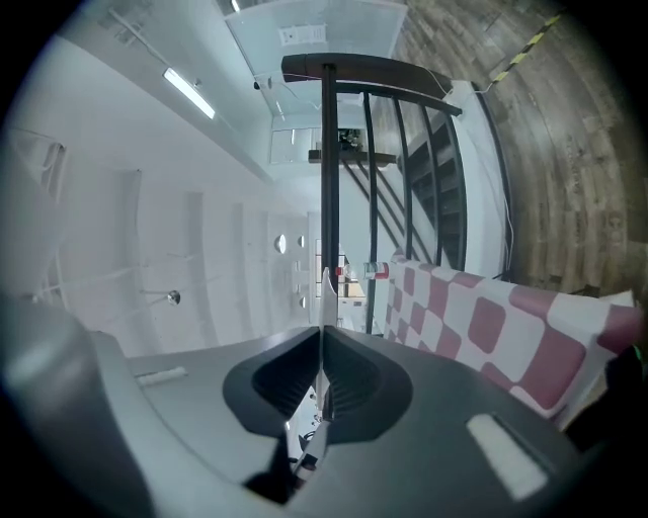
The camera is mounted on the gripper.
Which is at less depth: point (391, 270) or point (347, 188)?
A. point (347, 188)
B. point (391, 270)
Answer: B
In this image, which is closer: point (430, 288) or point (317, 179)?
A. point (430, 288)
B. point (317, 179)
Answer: A
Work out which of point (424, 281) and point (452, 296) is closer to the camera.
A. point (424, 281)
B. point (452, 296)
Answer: B
